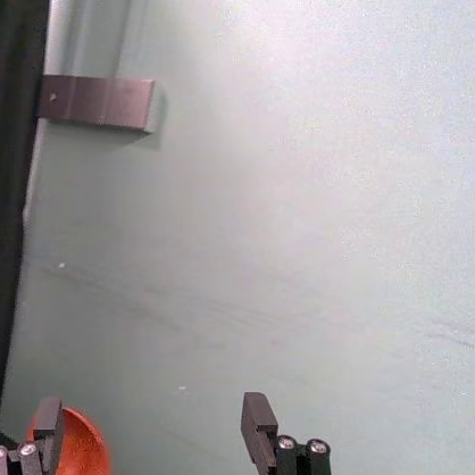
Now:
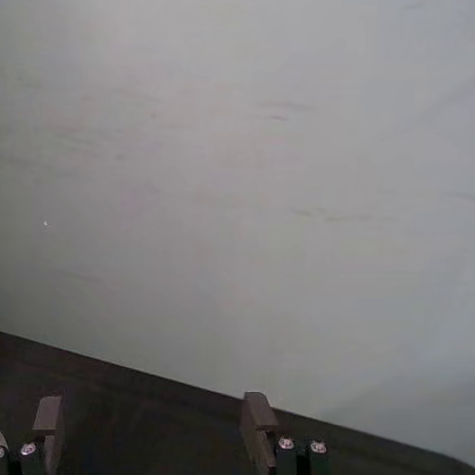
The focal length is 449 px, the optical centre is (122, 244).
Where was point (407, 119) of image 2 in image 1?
out of view
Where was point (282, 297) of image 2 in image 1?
out of view
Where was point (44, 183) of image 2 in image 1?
[189, 349]
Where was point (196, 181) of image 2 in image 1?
[355, 386]
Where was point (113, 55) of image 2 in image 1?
[281, 246]
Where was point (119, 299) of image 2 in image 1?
out of view
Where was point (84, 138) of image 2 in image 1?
[238, 316]
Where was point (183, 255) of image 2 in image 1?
[330, 461]
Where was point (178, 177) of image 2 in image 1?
[336, 378]
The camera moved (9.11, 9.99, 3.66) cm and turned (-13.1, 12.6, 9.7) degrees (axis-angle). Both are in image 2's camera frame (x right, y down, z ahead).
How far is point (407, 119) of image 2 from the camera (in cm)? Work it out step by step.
Match in image 1: out of view, so can't triangulate
Depth: about 58.4 cm
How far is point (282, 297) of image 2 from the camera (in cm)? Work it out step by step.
Match in image 1: out of view, so can't triangulate
Depth: about 71.0 cm
